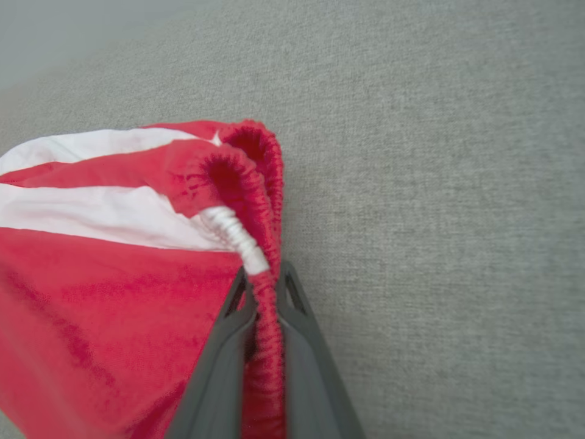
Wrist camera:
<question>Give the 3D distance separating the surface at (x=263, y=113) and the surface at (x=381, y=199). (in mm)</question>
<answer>Roughly 81 millimeters in a straight line.</answer>
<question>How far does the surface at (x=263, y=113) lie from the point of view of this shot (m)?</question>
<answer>Its depth is about 0.164 meters.</answer>
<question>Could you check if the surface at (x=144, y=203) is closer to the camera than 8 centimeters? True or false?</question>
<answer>false</answer>
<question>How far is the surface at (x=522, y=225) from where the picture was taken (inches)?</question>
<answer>Estimated at 4.2 inches.</answer>
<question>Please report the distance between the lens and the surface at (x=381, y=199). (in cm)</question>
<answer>12.4 centimeters.</answer>
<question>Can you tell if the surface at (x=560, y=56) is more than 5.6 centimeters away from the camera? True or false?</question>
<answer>true</answer>
